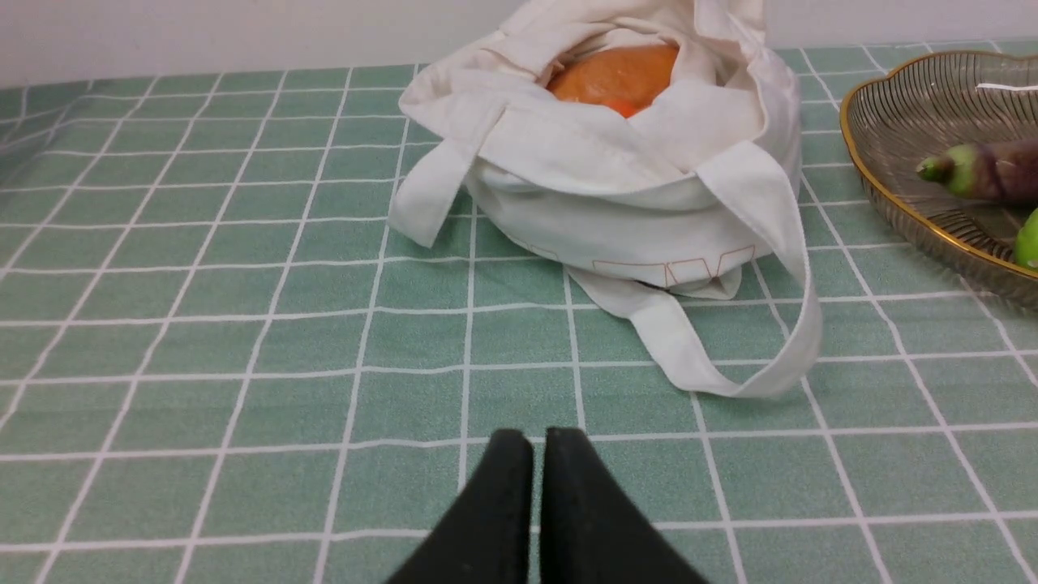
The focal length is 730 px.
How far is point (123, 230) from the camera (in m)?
0.396
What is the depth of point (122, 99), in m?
0.516
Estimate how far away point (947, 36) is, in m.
0.569
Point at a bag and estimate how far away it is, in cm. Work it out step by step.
Position in the image: (632, 186)
Edge pixels: (391, 199), (797, 199)
Span in the image = 797 - 391 = 406 px
True span ≈ 17.4 cm
Distance from the camera = focal length * true span / span in the image = 730 * 17.4 / 406 = 31.3 cm
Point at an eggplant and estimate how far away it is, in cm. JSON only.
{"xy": [985, 169], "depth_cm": 36.9}
